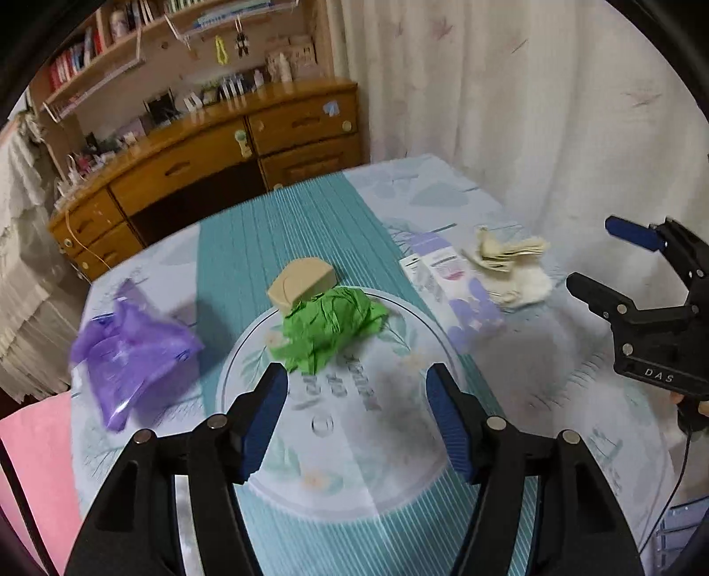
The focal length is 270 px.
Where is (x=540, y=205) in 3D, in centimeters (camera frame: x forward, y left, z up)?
(30.8, -26.9, 13.5)

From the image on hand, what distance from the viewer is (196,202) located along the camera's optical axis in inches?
28.65

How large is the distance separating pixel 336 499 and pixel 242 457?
131 mm

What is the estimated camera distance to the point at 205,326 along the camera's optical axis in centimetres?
24.5

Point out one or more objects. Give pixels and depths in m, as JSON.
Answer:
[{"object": "green paper", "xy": [330, 326], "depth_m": 0.181}]

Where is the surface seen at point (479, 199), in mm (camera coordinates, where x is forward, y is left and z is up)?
(332, -175, 140)

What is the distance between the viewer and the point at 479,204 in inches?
12.82

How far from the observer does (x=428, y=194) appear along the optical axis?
34.1 cm

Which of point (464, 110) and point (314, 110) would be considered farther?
point (314, 110)

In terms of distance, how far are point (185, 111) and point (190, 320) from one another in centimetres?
108.7

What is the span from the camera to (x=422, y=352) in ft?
0.705

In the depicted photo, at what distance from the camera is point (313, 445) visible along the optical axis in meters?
0.178

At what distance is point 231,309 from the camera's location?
0.254 metres

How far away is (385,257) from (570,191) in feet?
0.873

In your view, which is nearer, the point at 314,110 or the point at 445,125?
the point at 445,125

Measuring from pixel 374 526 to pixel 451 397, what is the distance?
0.134 meters

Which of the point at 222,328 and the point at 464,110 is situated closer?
the point at 222,328

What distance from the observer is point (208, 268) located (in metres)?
0.292
